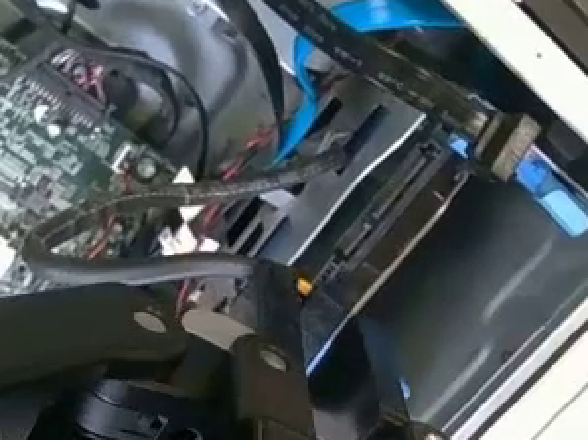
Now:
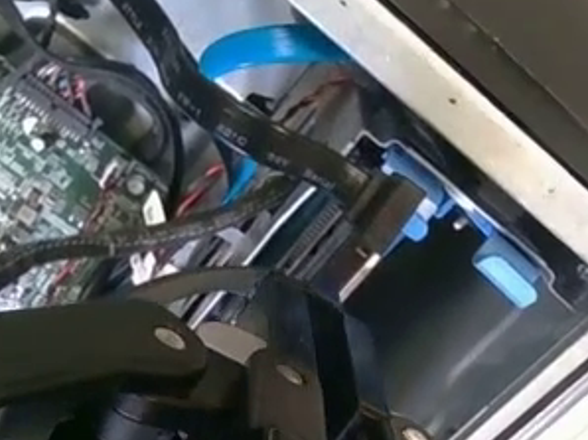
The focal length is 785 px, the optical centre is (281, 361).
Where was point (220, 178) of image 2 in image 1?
[263, 147]
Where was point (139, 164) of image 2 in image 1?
[148, 148]
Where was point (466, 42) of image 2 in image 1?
[552, 6]
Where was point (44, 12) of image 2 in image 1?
[61, 1]
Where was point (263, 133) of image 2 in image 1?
[415, 78]
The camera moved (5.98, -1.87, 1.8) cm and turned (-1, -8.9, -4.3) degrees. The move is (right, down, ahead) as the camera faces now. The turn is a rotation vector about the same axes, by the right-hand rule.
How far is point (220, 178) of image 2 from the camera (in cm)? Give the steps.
Match in image 1: (263, 147)
Lens distortion: small
With the camera's turn undone = (263, 147) rotated by (1, 8.9, 4.3) degrees = (403, 134)
Parallax in x = 403 - 220 = 183 px
Pixels from centre = 403 - 281 = 122 px
Depth = (focal length * move right - pixels from centre * move ahead) / parallax = (785 * 5.98 - 122 * 1.8) / 183 = (4694.3 - 219.6) / 183 = 4474.7 / 183 = 24.5 cm
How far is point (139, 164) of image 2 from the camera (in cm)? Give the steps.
Match in image 1: (148, 148)
Lens distortion: small
With the camera's turn undone = (148, 148) rotated by (1, 8.9, 4.3) degrees = (287, 131)
Parallax in x = 287 - 139 = 148 px
Pixels from centre = 287 - 281 = 6 px
Depth = (focal length * move right - pixels from centre * move ahead) / parallax = (785 * 5.98 - 6 * 1.8) / 148 = (4694.3 - 10.8) / 148 = 4683.5 / 148 = 31.6 cm
